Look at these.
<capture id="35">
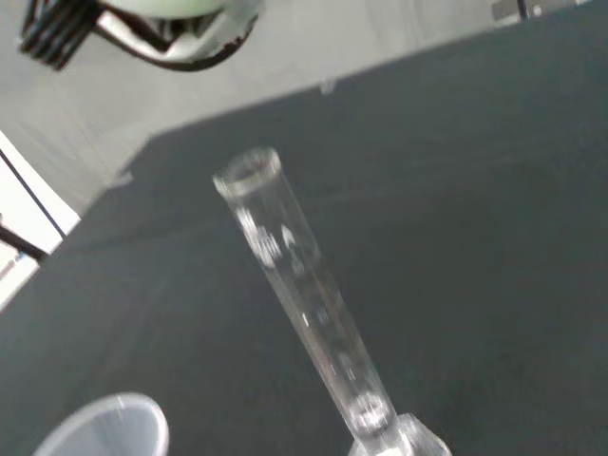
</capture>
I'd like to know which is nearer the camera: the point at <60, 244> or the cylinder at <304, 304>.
The cylinder at <304, 304>, I think.
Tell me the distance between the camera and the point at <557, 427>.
About 0.312 m from the camera.
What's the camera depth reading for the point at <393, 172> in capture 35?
Depth: 0.593 m.
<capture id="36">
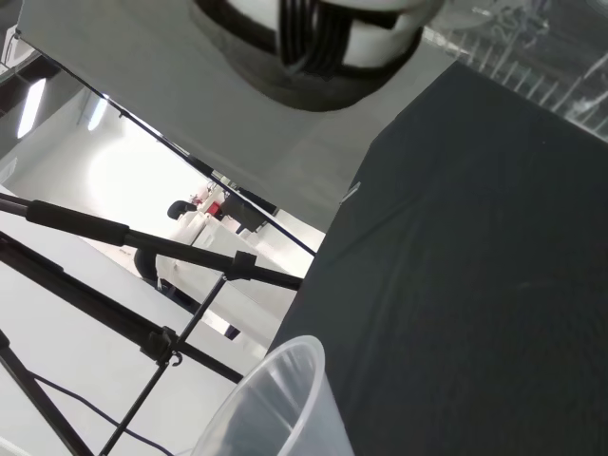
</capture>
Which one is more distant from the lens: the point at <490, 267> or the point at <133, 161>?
The point at <133, 161>, by depth.
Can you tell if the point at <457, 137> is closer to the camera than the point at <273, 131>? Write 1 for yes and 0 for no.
1
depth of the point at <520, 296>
Roughly 0.332 m.
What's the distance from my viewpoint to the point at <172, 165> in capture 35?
That's 0.859 m.
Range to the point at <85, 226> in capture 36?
About 0.740 m.
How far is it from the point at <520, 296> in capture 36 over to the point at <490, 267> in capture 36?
It's about 0.049 m.
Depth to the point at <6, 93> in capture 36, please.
Around 5.552 m.
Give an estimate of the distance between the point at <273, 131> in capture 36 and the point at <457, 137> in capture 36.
I get 1.389 m.
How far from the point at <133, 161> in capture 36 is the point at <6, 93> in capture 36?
Close to 1.338 m.
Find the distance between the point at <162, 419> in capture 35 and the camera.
The camera is 0.245 m from the point at <162, 419> in capture 35.
